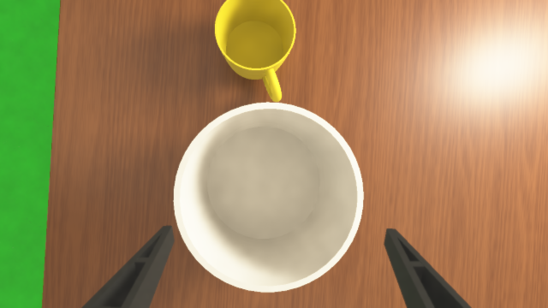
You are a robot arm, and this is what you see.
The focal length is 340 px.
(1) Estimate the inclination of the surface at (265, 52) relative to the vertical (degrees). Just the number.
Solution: 90
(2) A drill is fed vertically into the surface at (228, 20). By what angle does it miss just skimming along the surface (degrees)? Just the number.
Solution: 4
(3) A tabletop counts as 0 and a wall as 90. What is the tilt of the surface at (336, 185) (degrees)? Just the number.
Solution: 88
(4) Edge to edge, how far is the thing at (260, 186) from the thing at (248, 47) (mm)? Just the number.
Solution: 17
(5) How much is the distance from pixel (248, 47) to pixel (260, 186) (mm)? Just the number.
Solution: 161
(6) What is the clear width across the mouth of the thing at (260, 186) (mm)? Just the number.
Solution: 139
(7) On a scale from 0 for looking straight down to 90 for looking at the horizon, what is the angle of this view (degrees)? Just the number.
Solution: 4
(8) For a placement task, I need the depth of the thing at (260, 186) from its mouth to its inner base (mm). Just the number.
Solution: 126
